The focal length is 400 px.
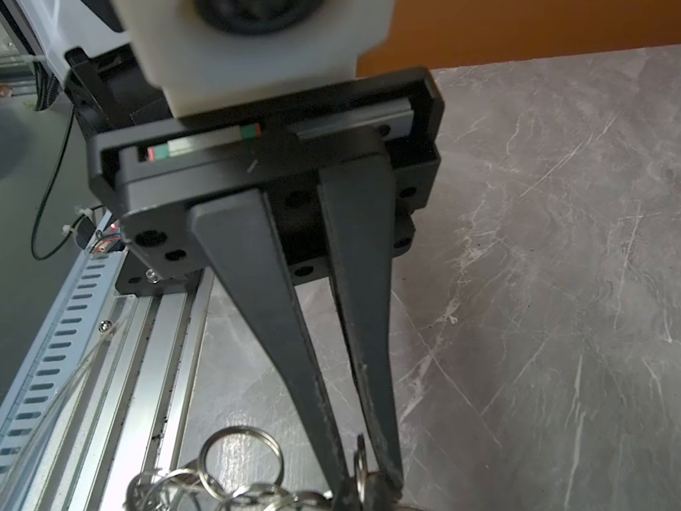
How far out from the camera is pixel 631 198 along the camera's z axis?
37.1 cm

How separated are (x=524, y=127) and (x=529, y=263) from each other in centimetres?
20.2

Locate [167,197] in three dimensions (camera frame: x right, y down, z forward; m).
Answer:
(-0.042, -0.013, 0.103)

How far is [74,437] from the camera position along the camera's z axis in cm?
27.9

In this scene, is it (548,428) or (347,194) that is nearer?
(347,194)

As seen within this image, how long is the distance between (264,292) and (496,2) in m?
0.63

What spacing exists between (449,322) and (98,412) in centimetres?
26.1

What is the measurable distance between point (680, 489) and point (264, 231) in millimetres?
277

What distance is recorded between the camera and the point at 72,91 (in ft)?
1.00

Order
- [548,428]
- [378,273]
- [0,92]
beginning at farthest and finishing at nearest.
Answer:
[0,92] > [548,428] > [378,273]

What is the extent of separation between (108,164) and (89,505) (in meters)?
0.24

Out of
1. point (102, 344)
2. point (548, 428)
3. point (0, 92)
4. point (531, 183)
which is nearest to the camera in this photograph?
point (548, 428)

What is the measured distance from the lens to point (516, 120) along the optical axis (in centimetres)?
47.2

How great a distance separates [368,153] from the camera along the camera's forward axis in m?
0.11

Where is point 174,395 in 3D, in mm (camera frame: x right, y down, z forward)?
(-118, 94, 293)

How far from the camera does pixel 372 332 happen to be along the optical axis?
0.10m

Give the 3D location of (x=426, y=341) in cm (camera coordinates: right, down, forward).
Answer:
(6.5, 6.1, 29.6)

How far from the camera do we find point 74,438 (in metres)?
0.28

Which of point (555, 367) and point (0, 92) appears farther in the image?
point (0, 92)

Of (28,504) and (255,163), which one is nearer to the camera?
(255,163)

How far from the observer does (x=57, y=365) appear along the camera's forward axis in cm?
31.8

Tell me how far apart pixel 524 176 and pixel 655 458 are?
0.856ft

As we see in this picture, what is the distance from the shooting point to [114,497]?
0.829 feet
